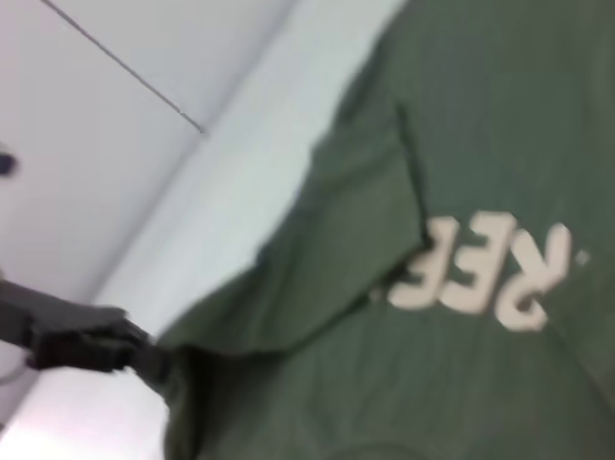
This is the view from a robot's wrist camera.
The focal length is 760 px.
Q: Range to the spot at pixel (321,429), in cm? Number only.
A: 40.9
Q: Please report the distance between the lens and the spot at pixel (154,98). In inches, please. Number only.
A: 36.0
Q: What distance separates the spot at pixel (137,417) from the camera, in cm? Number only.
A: 61.6
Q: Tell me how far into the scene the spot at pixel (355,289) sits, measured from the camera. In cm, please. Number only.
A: 46.2
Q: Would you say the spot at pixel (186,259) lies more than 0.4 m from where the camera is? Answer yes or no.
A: yes
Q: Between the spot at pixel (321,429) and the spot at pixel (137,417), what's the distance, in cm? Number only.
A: 25.4
